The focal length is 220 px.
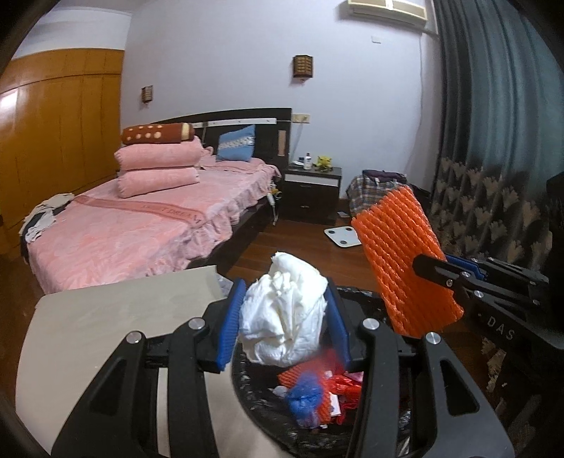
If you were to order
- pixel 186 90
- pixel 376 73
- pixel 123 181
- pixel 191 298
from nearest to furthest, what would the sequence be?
1. pixel 191 298
2. pixel 123 181
3. pixel 376 73
4. pixel 186 90

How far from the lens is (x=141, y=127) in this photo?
3.565 feet

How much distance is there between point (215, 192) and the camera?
1260 mm

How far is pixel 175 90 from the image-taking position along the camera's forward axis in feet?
6.737

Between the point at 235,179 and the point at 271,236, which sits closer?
the point at 235,179

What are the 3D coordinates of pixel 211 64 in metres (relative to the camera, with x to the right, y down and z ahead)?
(-0.825, -1.914, 1.833)

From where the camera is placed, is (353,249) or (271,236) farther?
(271,236)

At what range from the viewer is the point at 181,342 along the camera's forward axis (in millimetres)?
63

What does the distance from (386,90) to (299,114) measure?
91.9 cm

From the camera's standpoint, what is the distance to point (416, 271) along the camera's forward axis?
144mm

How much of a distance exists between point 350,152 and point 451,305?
2052 mm

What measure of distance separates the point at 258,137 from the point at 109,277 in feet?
6.172

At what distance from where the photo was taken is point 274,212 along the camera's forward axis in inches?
69.92

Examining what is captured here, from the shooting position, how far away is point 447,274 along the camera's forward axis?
0.375 ft

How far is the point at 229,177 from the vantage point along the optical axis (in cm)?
156.4

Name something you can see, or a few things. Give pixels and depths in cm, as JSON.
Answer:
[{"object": "crumpled white tissue wad", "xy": [282, 321], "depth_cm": 8.9}, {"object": "black-lined trash bin", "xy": [257, 402], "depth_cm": 22.0}]

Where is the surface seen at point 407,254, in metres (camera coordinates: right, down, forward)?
(0.100, 0.019, 0.154)

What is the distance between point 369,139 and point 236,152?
126.9 cm
